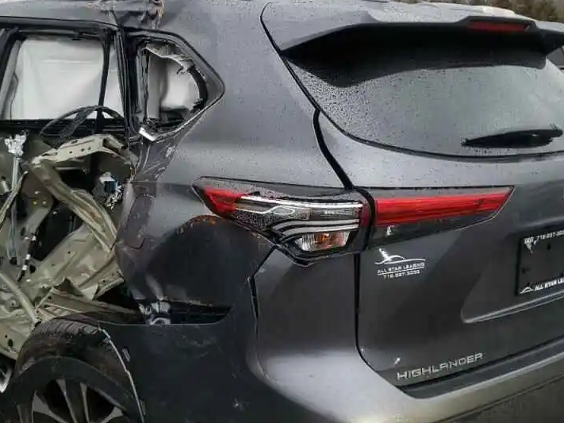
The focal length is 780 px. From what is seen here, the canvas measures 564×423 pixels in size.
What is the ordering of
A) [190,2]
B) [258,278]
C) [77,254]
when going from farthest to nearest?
[77,254] → [190,2] → [258,278]

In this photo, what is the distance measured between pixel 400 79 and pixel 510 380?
90 cm

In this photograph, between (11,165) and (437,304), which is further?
(11,165)

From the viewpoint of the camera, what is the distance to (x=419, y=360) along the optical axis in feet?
6.82

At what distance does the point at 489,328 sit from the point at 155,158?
108cm

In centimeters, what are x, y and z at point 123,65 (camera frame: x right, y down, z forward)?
(-54, -50, 265)

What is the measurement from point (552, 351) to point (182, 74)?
1.42 m

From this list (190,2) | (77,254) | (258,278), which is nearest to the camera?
(258,278)

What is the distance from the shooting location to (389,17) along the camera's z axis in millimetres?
2217

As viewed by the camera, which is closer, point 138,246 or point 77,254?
point 138,246

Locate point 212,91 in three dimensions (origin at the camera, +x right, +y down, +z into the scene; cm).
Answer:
(-20, -35, 225)

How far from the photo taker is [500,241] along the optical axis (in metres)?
2.17

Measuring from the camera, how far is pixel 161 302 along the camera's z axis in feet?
7.09

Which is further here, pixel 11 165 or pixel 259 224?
pixel 11 165

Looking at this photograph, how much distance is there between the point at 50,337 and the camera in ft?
8.47

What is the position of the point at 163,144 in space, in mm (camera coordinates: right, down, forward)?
(-354, -198, 2303)

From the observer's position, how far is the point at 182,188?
2.15m

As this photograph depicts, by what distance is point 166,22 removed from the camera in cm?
246

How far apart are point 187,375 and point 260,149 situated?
641 millimetres

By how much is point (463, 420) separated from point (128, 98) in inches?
57.8

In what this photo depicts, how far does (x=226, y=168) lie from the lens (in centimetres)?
209

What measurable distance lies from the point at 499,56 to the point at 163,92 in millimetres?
1098

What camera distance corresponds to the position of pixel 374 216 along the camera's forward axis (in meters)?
1.95
